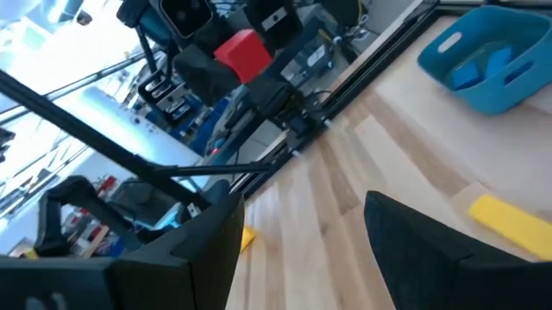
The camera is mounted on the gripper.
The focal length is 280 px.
Checking alignment with the red block @ (242, 52): does the arm go left or right?
Answer:
Left for the red block @ (242, 52).
Checking alignment with the yellow block @ (520, 226): does the arm go left or right?
Answer:
Right for the yellow block @ (520, 226).
Give the along-axis distance from the fingertip plane to the red block @ (242, 52). (in centimeters) A rough figure will do.
Answer:
Roughly 15 centimeters.
